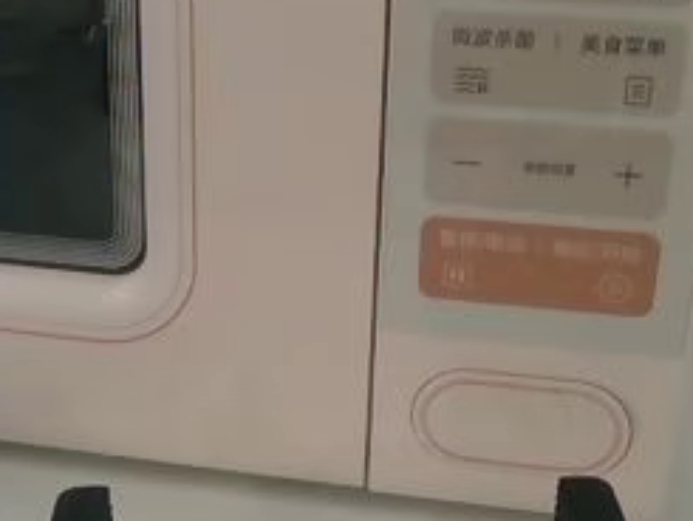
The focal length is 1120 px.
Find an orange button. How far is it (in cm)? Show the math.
Position in the image: (473, 259)
Endpoints: (423, 256), (656, 277)
Size in pixels = √((656 − 423)² + (277 − 256)²) = 234 px
Actual size ≈ 5.8 cm
Depth = focal length × actual size / size in pixels = 1120 × 5.8 / 234 = 27.8 cm
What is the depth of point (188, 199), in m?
0.293
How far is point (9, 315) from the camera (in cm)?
31.5
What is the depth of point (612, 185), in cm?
26.8
